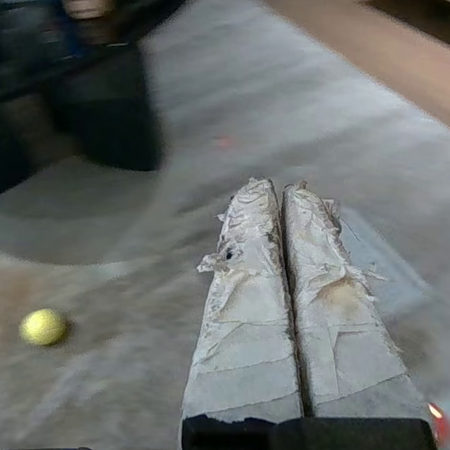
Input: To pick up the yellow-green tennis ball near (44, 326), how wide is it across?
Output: approximately 8.2 cm
